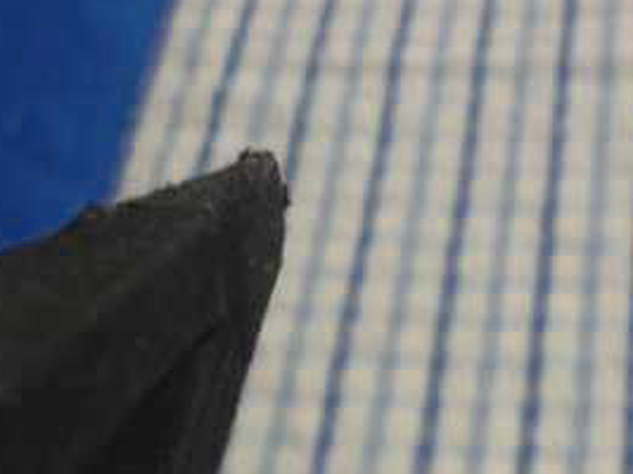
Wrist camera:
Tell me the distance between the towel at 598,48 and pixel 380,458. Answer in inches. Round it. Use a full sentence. Between the towel at 598,48 and pixel 380,458, the distance is 6 in.
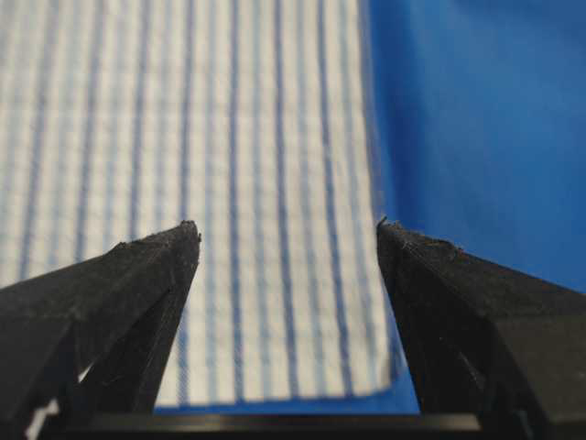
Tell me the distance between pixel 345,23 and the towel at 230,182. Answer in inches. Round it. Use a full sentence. Between pixel 345,23 and the towel at 230,182, the distance is 5 in.
